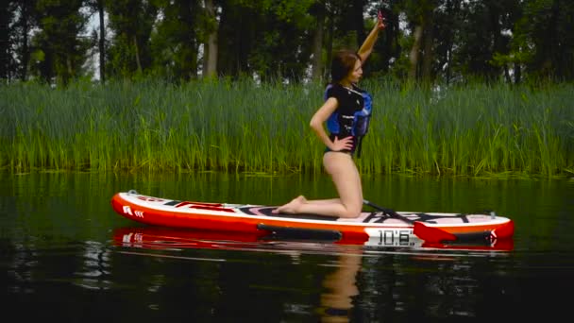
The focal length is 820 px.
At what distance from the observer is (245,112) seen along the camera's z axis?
11922 millimetres

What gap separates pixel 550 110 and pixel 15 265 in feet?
29.5

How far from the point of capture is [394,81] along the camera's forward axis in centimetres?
1316

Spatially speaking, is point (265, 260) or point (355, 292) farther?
point (265, 260)

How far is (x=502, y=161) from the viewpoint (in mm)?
11727

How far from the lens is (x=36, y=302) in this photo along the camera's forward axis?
4129mm

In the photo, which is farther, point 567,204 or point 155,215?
point 567,204

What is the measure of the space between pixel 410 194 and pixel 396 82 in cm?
394

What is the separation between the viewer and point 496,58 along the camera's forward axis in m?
30.2

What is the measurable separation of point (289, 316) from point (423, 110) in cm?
844

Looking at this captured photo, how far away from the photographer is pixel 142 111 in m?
12.6

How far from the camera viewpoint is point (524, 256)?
5.74m

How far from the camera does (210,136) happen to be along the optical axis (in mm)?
12008

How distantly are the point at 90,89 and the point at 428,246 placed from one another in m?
8.44

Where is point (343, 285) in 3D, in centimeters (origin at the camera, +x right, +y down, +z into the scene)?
(31, 69, 457)

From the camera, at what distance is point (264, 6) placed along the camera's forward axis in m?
28.9

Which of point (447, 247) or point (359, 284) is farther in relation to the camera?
point (447, 247)

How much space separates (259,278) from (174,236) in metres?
2.01

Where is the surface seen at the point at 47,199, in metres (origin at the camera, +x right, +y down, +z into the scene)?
(-2.56, 0.41, 8.80)

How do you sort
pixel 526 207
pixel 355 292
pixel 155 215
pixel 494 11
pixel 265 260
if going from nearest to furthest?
pixel 355 292, pixel 265 260, pixel 155 215, pixel 526 207, pixel 494 11

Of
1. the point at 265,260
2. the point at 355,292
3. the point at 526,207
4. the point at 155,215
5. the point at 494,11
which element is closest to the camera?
the point at 355,292

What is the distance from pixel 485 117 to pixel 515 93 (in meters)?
1.08

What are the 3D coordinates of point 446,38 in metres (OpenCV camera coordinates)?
(7.64, -5.92, 39.50)
